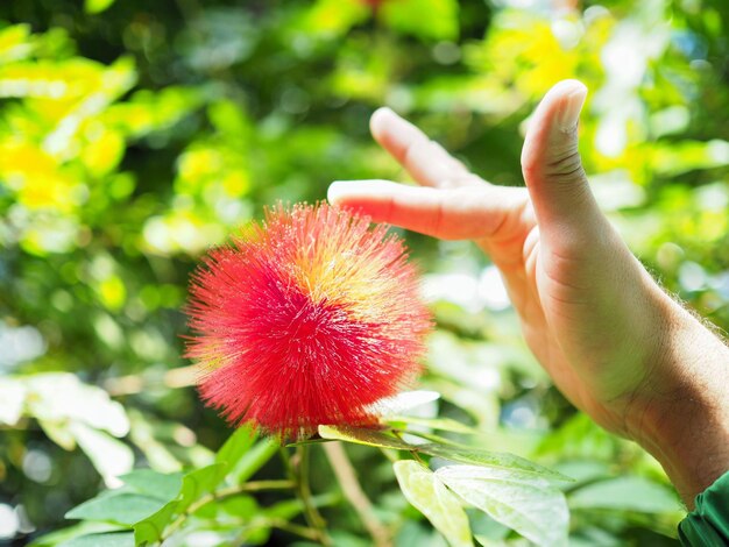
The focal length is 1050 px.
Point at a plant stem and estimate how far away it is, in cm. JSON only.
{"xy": [223, 496], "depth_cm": 46.3}
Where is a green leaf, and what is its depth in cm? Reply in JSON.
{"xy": [493, 461], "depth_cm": 37.5}
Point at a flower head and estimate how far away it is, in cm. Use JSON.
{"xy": [306, 320], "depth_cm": 41.1}
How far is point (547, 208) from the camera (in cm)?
40.8
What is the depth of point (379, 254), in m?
0.425
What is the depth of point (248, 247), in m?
0.419
